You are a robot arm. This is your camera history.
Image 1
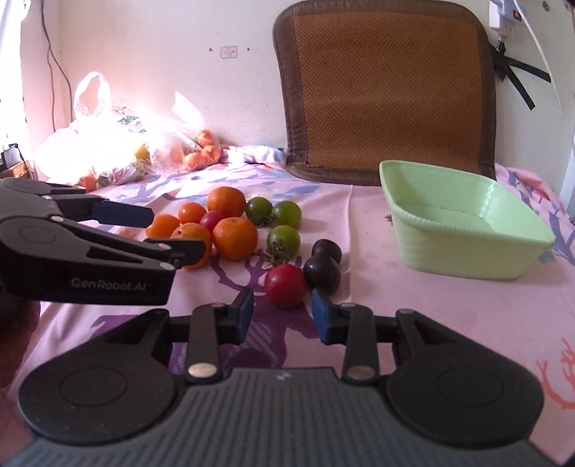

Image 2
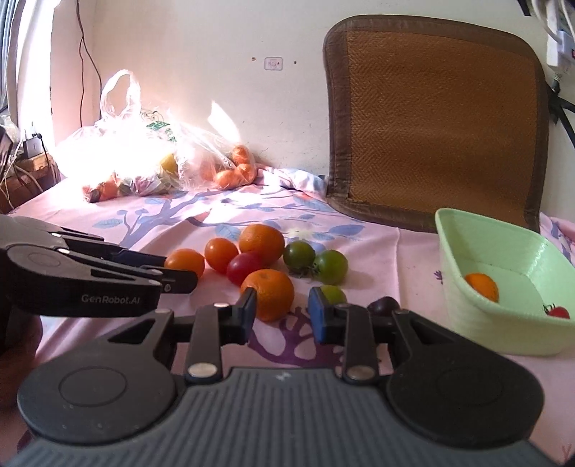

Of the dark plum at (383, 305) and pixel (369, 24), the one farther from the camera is pixel (369, 24).
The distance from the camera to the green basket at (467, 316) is 14.1 centimetres.
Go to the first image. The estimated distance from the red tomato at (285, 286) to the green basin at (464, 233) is 12.9 centimetres.
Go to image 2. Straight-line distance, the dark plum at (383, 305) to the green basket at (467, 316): 6.1 centimetres.
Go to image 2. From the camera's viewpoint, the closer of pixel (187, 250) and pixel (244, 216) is pixel (187, 250).
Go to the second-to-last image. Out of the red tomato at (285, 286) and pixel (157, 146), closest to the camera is the red tomato at (285, 286).
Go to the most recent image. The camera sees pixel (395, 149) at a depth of 37.3 centimetres.
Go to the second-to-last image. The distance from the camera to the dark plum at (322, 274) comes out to 17.6 centimetres.
